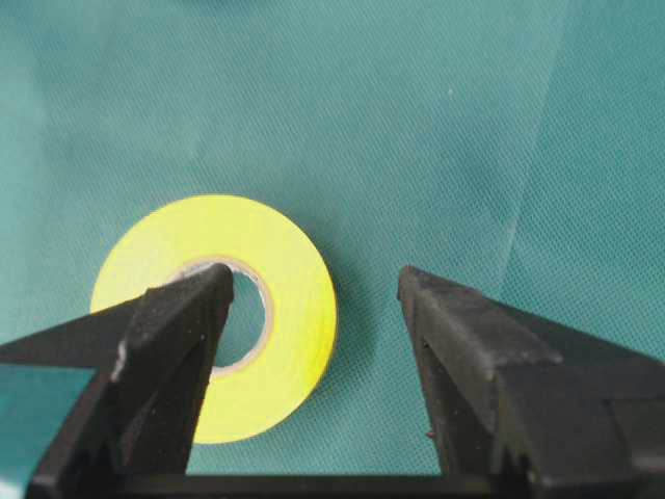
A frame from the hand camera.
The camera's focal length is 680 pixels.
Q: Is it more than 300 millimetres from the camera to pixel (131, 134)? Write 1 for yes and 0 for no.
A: 0
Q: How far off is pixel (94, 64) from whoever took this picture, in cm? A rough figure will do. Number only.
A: 23
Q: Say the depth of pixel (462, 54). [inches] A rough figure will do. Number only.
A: 9
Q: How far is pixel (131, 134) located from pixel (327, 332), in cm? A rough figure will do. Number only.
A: 10
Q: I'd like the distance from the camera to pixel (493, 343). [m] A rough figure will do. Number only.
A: 0.10
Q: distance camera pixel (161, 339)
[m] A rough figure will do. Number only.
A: 0.10
